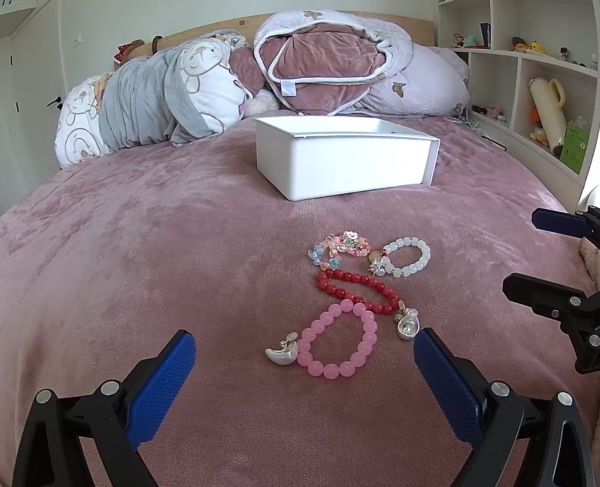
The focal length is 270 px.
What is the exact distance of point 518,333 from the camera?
188mm

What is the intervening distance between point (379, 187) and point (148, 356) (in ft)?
1.350

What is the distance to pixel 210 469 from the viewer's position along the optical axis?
0.116m

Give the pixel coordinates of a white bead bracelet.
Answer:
(406, 256)

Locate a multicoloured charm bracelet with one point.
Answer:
(340, 246)

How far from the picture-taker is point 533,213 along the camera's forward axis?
0.565 feet

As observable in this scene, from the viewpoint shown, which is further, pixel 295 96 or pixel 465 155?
pixel 295 96

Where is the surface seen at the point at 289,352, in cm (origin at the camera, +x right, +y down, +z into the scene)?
(-0.8, 8.2, 19.2)

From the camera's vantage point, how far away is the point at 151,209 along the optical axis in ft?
1.122

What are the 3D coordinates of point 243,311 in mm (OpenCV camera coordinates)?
(-48, 58, 223)

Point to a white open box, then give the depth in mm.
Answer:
(344,161), 376 mm

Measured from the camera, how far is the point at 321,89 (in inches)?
33.13

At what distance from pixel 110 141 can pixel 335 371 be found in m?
1.176

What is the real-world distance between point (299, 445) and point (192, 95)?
846 mm

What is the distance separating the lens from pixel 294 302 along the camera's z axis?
0.799 ft

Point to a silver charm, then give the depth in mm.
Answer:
(282, 352), 193 mm

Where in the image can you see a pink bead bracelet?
[362, 332]

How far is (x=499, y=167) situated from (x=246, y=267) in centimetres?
65.0

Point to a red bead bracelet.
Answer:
(355,288)

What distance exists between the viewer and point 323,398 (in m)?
0.169

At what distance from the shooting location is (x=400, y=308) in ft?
0.772

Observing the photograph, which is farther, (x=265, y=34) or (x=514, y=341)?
(x=265, y=34)

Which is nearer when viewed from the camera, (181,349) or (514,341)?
(181,349)
